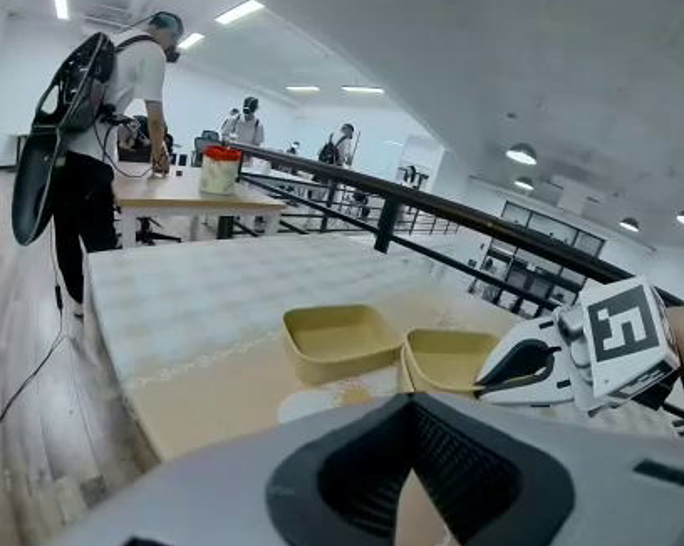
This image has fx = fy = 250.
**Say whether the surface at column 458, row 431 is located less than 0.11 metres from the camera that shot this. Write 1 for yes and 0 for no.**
1

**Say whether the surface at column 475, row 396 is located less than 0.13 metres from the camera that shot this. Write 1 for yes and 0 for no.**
0

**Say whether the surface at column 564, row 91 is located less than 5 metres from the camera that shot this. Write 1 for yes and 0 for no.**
1

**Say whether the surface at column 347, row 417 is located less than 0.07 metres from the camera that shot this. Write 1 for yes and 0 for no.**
0

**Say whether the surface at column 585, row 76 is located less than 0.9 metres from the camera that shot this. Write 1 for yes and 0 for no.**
0

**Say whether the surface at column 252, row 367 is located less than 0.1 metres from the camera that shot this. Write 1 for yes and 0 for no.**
0

